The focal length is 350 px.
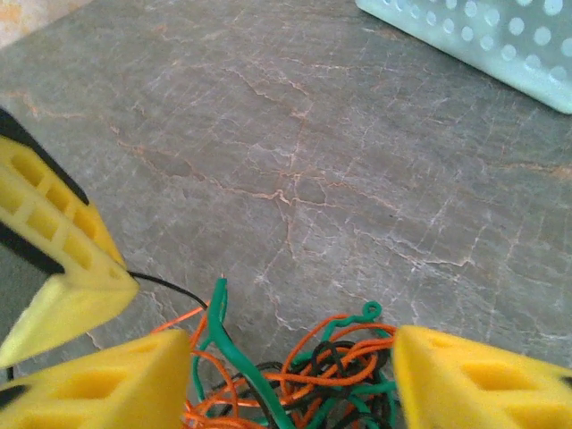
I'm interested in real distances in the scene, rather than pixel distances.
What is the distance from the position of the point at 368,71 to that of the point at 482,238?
0.479ft

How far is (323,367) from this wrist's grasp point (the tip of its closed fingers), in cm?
4.6

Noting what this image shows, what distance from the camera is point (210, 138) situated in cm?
25.0

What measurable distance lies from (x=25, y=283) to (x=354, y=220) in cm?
14.3

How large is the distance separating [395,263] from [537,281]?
0.059 meters

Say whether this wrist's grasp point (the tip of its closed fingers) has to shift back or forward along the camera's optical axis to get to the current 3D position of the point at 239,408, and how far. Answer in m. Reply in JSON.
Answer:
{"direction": "forward", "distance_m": 0.052}

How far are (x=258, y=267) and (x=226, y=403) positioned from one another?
6.7 centimetres

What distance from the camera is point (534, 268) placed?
0.501 ft

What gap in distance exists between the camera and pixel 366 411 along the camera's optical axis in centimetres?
12.8

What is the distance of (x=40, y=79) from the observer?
1.202ft

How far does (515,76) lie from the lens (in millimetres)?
199

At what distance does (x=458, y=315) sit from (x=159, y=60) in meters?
0.326

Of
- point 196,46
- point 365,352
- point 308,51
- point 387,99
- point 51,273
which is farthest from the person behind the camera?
point 196,46

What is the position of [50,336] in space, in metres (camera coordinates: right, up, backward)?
(-0.066, -0.034, -0.095)

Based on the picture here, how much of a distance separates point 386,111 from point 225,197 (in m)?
0.117

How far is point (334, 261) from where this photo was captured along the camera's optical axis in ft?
0.580

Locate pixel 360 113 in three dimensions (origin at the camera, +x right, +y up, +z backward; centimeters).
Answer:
(4.7, 6.5, -22.9)

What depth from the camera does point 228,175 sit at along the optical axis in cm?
22.6

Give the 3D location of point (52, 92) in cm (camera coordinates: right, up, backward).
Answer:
(-23.6, 11.9, -34.4)

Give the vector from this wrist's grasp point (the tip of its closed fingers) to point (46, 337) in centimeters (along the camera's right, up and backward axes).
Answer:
(-6.7, 0.1, -0.1)

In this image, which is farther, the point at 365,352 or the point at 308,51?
the point at 308,51

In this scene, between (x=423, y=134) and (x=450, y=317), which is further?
(x=423, y=134)

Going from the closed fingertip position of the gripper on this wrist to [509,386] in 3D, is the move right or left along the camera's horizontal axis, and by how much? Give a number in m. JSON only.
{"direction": "right", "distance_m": 0.043}

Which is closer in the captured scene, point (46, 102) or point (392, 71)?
point (392, 71)

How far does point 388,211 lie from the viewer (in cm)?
18.5

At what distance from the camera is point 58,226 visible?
0.098m

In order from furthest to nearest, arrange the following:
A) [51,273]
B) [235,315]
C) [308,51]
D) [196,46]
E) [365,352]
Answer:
[196,46] → [308,51] → [235,315] → [365,352] → [51,273]
